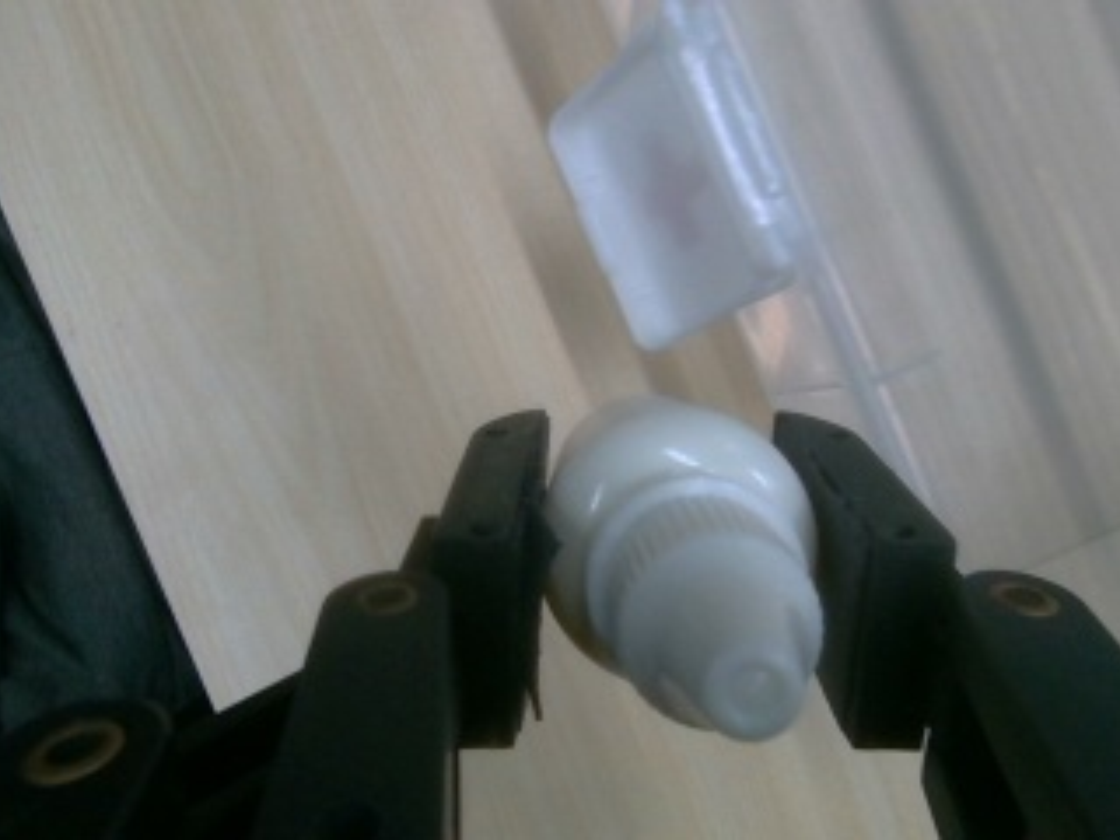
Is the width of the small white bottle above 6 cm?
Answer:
no
